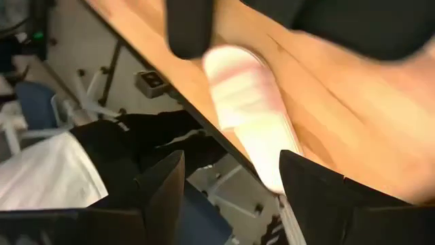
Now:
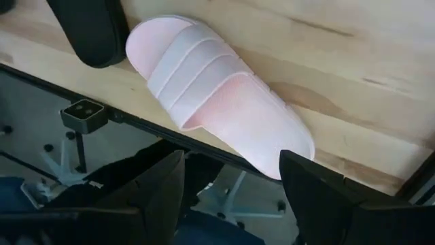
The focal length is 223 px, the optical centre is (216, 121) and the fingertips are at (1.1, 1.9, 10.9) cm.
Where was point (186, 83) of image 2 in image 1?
[241, 103]
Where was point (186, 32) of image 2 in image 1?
[255, 70]
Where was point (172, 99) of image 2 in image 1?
[226, 107]
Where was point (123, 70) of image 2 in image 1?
[194, 65]
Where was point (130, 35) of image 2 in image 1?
[214, 49]
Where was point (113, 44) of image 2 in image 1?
[197, 48]
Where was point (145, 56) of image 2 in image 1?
[218, 68]
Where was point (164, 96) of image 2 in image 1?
[221, 103]
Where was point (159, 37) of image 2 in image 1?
[234, 61]
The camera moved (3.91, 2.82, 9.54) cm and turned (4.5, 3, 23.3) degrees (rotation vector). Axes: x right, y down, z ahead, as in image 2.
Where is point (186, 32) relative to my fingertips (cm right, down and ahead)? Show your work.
Match in image 1: (255, 70)
Lens distortion: small
Corrected for the turn = (255, 70) rotated by (-4.5, -3, -23.3) degrees = (224, 79)
Shift in y = 79 - 32 = 47 px
Pixels from centre = 79 - 121 = -42 px
Depth = (focal length · move down - pixels from centre · move ahead) / shift = (223 · 2.82 - (-42) · 9.54) / 47 = (628.86 - (-400.68)) / 47 = 1029.54 / 47 = 21.9 cm
Right of the camera = (x - centre x) · depth / focal length = (186 - 216) · 21.9 / 223 = -2.9 cm
Down from the camera = (y - centre y) · depth / focal length = (32 - 121) · 21.9 / 223 = -8.7 cm
From the fingertips = (right, down, depth) - fingertips = (-2.9, -8.7, 21.9) - (1.1, 1.9, 10.9) = (-4.0, -10.6, 11.0) cm
Would closing now pinch that exact spot? no
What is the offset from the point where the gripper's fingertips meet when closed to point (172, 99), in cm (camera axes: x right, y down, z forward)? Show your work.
Match in image 1: (226, 107)
Lens distortion: small
Corrected for the turn = (226, 107) rotated by (-4.5, -3, -23.3) degrees = (212, 124)
Shift in x = 212 - 172 = 40 px
Pixels from centre = 212 - 216 = -4 px
Depth = (focal length · move right - pixels from centre · move ahead) / shift = (223 · 3.91 - (-4) · 9.54) / 40 = (871.93 - (-38.16)) / 40 = 910.09 / 40 = 22.8 cm
Right of the camera = (x - centre x) · depth / focal length = (172 - 216) · 22.8 / 223 = -4.5 cm
Down from the camera = (y - centre y) · depth / focal length = (99 - 121) · 22.8 / 223 = -2.2 cm
From the fingertips = (right, down, depth) - fingertips = (-4.5, -2.2, 22.8) - (1.1, 1.9, 10.9) = (-5.6, -4.1, 11.9) cm
Would closing now pinch that exact spot? no
